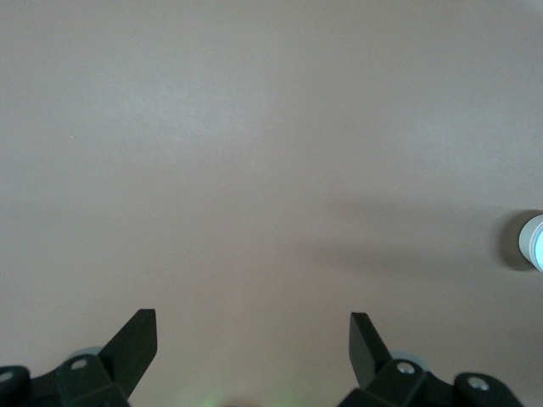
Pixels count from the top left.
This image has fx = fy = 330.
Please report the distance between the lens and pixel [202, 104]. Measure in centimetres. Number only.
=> 60.1
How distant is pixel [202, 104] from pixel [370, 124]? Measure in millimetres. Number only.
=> 308
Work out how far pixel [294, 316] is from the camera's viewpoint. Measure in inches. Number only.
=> 26.0
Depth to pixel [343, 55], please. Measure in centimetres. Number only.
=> 57.9
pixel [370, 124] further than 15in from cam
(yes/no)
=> yes
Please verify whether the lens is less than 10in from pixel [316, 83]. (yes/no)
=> no
